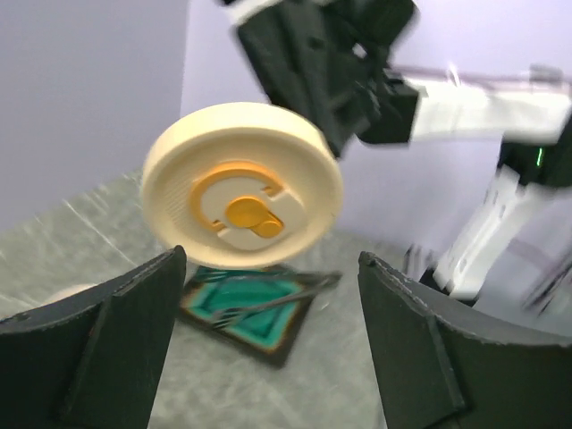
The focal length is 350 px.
Work out how far the spot at pixel (335, 329) is from the camera's viewpoint. Report lengths in centimetres. -> 62.1 centimetres
Distance of the spot at pixel (532, 184) from the lens? Report lengths in centimetres. -> 43.0 centimetres
Pick the nearer of the lid near (241, 183) and the teal tray near (231, 330). -> the lid
